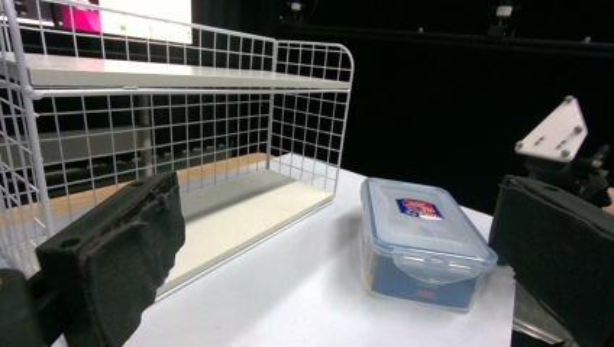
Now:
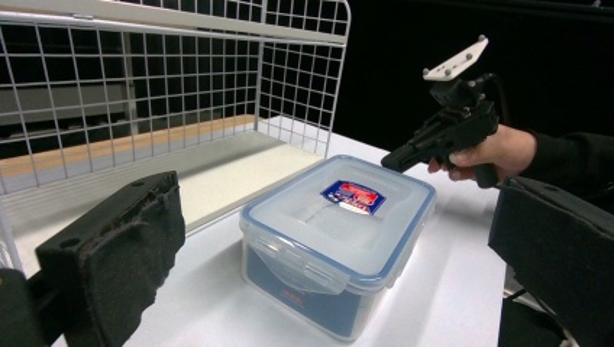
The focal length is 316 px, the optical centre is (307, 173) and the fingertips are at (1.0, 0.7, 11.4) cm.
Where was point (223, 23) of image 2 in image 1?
[238, 81]
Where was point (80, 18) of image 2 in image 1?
[128, 89]
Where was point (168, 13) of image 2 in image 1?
[194, 78]
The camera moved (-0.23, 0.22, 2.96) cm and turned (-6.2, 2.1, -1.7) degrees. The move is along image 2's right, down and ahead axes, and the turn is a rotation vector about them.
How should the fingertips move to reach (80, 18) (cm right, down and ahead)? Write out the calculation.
Match in image 1: (128, 89)
Lens distortion: small
Without the rotation = (128, 89) rotated by (6.2, -2.1, 1.7) degrees = (109, 43)
Disparity in x = 109 − 80 = 29 px
Pixels from centre = 109 − 307 = -198 px
Depth = (focal length × move right − pixels from centre × move ahead) ÷ disparity = (316 × (-0.23) − (-198) × 2.96) ÷ 29 = (-72.68 − (-586.08)) ÷ 29 = 513.4 ÷ 29 = 17.7 cm
Right of the camera ≈ -12.9 cm
Down from the camera ≈ -8.9 cm
Offset = (right, down, depth) − fingertips = (-12.9, -8.9, 17.7) − (1.0, 0.7, 11.4) = (-13.9, -9.6, 6.3) cm
If I closed now, would that point be between the fingertips? no
